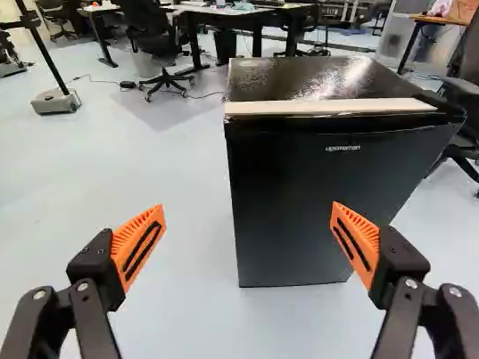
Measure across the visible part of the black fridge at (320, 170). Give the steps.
Actual size ≈ 45.7 cm
Edges: (229, 173), (428, 168)
Size in the image = sqrt((428 - 229)^2 + (173 - 168)^2) = 199 px
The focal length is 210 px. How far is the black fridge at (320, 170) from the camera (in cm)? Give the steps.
Depth = focal length * actual size / size in the image = 210 * 45.7 / 199 = 48.2 cm
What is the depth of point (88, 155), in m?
1.615
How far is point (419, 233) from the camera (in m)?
1.108
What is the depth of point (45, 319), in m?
0.096
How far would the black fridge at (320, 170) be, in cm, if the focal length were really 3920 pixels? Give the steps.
Depth = focal length * actual size / size in the image = 3920 * 45.7 / 199 = 900.2 cm
